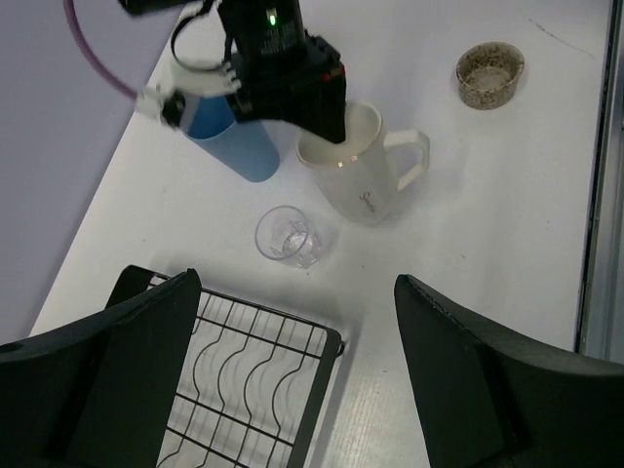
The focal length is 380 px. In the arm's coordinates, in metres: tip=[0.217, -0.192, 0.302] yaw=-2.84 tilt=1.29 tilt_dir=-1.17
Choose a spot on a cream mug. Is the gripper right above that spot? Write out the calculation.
Cream mug: at (364, 186)
Where the gripper would land: (399, 352)
Offset right in the picture ~ -0.006 m
Offset up in the picture ~ 0.137 m
Picture right, in the arm's axes = (cos(yaw), sin(yaw)) = (cos(-2.84), sin(-2.84)) = (-0.955, -0.297)
Picture up, in the arm's axes = (-sin(yaw), cos(yaw)) = (0.297, -0.955)
Move = offset right * picture right + offset up * picture up = -0.006 * (-0.955, -0.297) + 0.137 * (0.297, -0.955) = (0.046, -0.129) m
Goal = tip + move = (0.217, -0.192) + (0.046, -0.129) = (0.263, -0.321) m
Length of the move = sqrt(0.046**2 + (-0.129)**2) = 0.137 m
Lined up (within 0.02 m)? 0.137 >= 0.02, so no
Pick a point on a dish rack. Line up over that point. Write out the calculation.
Dish rack: at (263, 361)
Where the gripper would land: (399, 352)
Offset right in the picture ~ -0.154 m
Offset up in the picture ~ -0.008 m
Picture right, in the arm's axes = (cos(yaw), sin(yaw)) = (cos(-2.84), sin(-2.84)) = (-0.955, -0.297)
Picture up, in the arm's axes = (-sin(yaw), cos(yaw)) = (0.297, -0.955)
Move = offset right * picture right + offset up * picture up = -0.154 * (-0.955, -0.297) + (-0.008) * (0.297, -0.955) = (0.145, 0.053) m
Goal = tip + move = (0.217, -0.192) + (0.145, 0.053) = (0.362, -0.139) m
Length of the move = sqrt(0.145**2 + 0.053**2) = 0.154 m
Lined up before the move (within 0.02 m)? 0.154 >= 0.02, so no
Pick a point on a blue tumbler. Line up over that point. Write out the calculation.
Blue tumbler: at (238, 146)
Where the gripper would land: (399, 352)
Offset right in the picture ~ -0.155 m
Offset up in the picture ~ 0.225 m
Picture right, in the arm's axes = (cos(yaw), sin(yaw)) = (cos(-2.84), sin(-2.84)) = (-0.955, -0.297)
Picture up, in the arm's axes = (-sin(yaw), cos(yaw)) = (0.297, -0.955)
Move = offset right * picture right + offset up * picture up = -0.155 * (-0.955, -0.297) + 0.225 * (0.297, -0.955) = (0.215, -0.169) m
Goal = tip + move = (0.217, -0.192) + (0.215, -0.169) = (0.432, -0.361) m
Length of the move = sqrt(0.215**2 + (-0.169)**2) = 0.273 m
Lined up before the move (within 0.02 m)? 0.273 >= 0.02, so no
